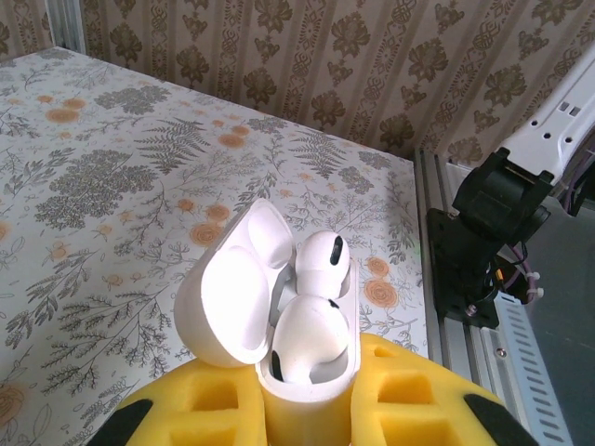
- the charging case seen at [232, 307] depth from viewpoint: 7.1 cm
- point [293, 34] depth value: 64.0 cm
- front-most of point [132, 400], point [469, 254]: point [132, 400]
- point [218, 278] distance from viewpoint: 7.1 cm
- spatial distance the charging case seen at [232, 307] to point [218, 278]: 0.6 cm
